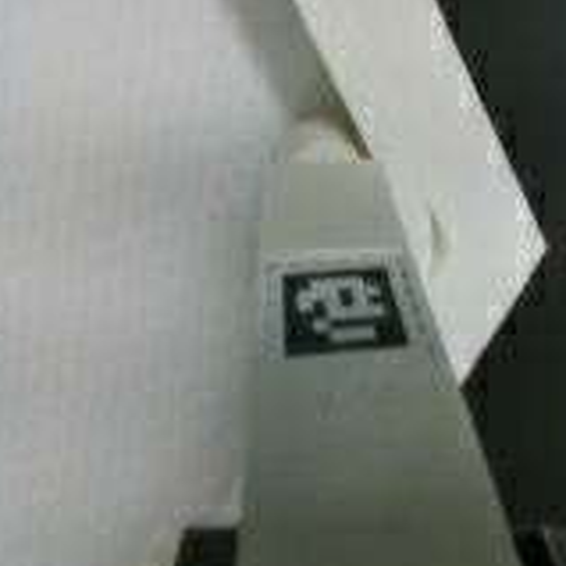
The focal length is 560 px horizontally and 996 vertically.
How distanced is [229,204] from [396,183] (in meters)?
0.056

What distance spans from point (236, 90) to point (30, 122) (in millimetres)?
62

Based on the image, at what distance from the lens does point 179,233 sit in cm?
18.3

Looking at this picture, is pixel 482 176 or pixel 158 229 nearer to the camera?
pixel 482 176

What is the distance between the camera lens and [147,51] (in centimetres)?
17.3

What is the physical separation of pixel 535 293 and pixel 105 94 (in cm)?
14.6

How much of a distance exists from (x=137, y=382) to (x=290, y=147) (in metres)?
0.069

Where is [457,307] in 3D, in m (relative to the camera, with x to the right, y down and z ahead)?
(0.051, 0.004, 0.160)

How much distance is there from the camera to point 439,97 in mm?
151

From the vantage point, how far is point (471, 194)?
0.155 m

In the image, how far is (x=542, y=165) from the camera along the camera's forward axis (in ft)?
0.599

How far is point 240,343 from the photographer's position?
190 mm

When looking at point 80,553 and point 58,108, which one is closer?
point 58,108

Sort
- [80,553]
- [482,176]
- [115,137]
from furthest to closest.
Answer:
[80,553] → [115,137] → [482,176]

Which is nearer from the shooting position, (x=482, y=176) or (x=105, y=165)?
(x=482, y=176)

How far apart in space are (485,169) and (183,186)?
92 mm

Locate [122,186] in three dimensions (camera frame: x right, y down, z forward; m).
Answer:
(-0.050, -0.017, 0.180)

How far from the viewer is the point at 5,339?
18.6cm

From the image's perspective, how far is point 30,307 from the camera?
185 millimetres

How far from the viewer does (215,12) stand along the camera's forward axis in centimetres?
17.2

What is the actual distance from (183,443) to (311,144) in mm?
76

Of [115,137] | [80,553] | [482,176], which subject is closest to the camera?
[482,176]

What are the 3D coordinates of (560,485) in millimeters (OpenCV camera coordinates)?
(103, 42, 203)
